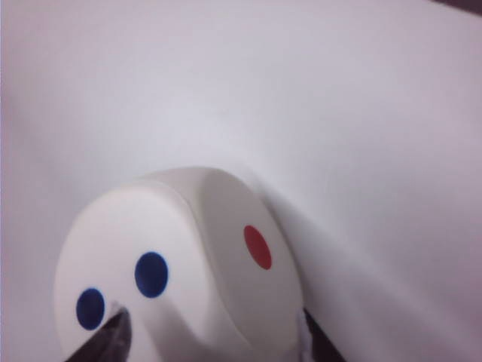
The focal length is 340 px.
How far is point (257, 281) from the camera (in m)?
0.131
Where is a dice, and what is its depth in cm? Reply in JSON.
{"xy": [179, 248], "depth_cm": 12.0}
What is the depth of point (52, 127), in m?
0.319
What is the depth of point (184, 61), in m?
0.265
